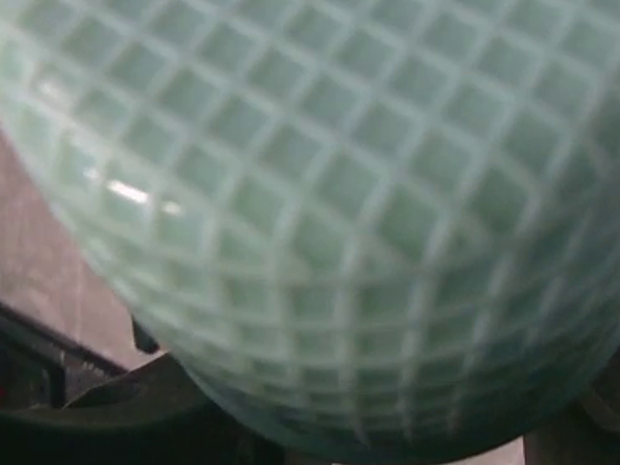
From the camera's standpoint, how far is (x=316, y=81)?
0.168 ft

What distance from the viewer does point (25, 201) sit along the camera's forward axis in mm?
504

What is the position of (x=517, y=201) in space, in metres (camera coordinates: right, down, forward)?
(0.014, -0.002, 0.049)

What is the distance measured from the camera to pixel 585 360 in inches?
2.71

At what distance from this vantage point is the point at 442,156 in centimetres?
4.9

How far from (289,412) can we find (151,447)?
0.014m

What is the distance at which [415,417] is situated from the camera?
0.223 feet

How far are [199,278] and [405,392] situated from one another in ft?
0.069

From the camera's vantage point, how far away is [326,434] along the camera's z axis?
0.236ft

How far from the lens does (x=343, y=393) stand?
0.063m

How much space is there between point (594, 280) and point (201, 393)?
0.041 m

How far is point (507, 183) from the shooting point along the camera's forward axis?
4.9cm

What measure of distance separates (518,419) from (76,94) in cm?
5.1

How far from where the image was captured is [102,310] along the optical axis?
1.516 ft

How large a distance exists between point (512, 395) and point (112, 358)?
1.379 ft

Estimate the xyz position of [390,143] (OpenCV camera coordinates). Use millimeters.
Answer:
(6, -6, 50)

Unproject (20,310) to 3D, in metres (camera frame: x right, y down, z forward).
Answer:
(-0.186, 0.049, 0.533)
